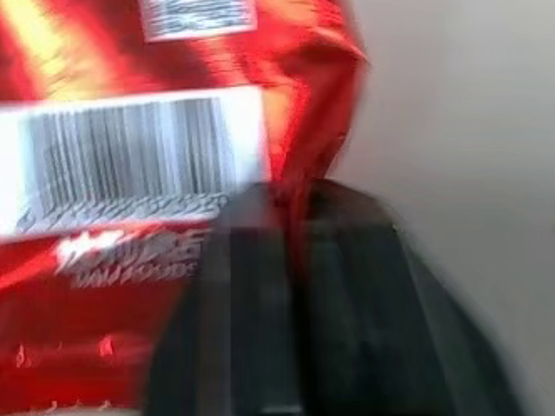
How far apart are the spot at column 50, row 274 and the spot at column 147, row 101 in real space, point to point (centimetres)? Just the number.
3.0
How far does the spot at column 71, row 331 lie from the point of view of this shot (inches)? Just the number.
3.8
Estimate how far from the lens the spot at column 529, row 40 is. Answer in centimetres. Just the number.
11.8
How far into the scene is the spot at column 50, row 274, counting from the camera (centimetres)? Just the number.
9.7
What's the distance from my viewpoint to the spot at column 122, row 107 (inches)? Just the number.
3.9
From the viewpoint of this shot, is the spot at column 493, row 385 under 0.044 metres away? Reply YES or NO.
NO
